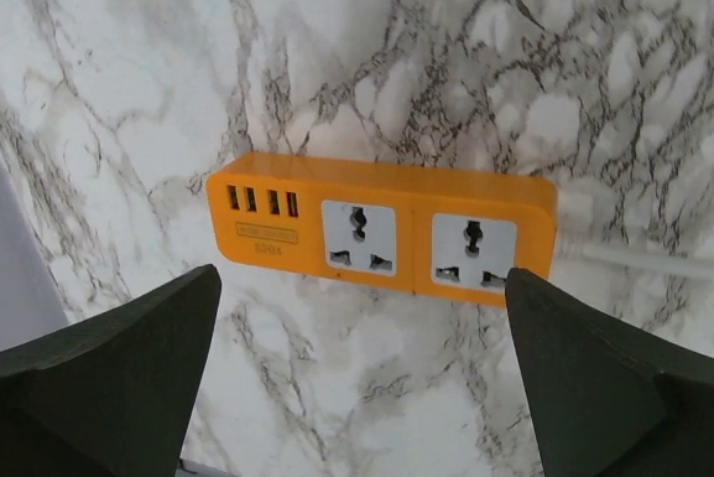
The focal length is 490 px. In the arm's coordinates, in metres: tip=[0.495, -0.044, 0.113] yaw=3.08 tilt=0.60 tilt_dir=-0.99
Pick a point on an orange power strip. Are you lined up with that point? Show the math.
Orange power strip: pixel (442, 232)
Going straight down, the gripper lands at: (420, 213)
Gap right in the image ≈ 0.008 m
Gap up in the image ≈ -0.007 m
Image right, in the arm's axes = (cos(yaw), sin(yaw)) = (cos(3.08), sin(3.08)) = (-0.998, 0.062)
Image up, in the arm's axes = (-sin(yaw), cos(yaw)) = (-0.062, -0.998)
Move = gap right * image right + gap up * image up = 0.008 * (-0.998, 0.062) + (-0.007) * (-0.062, -0.998) = (-0.008, 0.007) m
Goal = tip + move = (0.495, -0.044) + (-0.008, 0.007) = (0.487, -0.037) m
Length of the move = sqrt((-0.008)^2 + 0.007^2) = 0.011 m
Lined up (within 0.02 m)? 0.011 < 0.02, so yes
